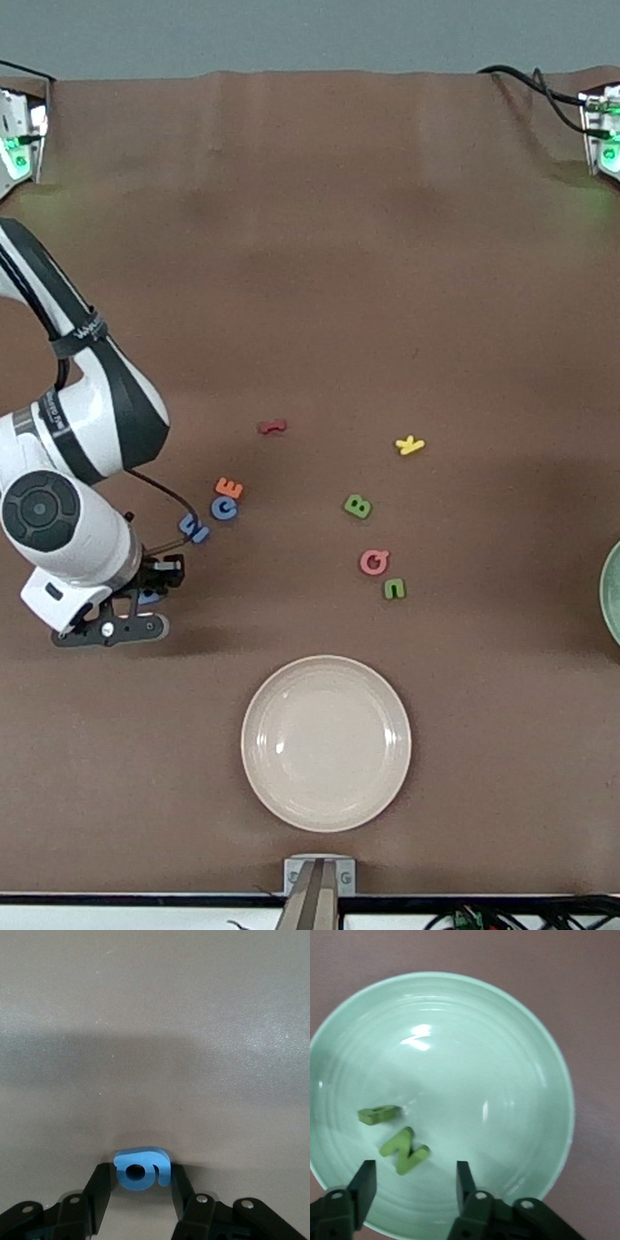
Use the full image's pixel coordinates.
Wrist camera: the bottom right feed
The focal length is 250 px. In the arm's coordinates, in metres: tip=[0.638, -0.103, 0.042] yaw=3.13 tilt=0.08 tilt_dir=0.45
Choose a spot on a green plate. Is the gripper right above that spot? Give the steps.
Green plate: pixel (481, 1047)
Spot straight below the gripper: (421, 1158)
Gap right in the image ≈ 0.046 m
Gap up in the image ≈ 0.088 m
Image right, in the arm's axes = (cos(yaw), sin(yaw)) = (cos(3.13), sin(3.13)) = (-1.000, 0.012)
Image up, in the arm's axes = (-sin(yaw), cos(yaw)) = (-0.012, -1.000)
Move = gap right × image right + gap up × image up = 0.046 × (-1.000, 0.012) + 0.088 × (-0.012, -1.000) = (-0.047, -0.087) m
Target = tip + move = (0.638, -0.103) + (-0.047, -0.087) = (0.591, -0.190) m
Length of the move = √((-0.047)² + (-0.087)²) = 0.099 m
Lined up (within 0.02 m)? 0.099 ≥ 0.02, so no
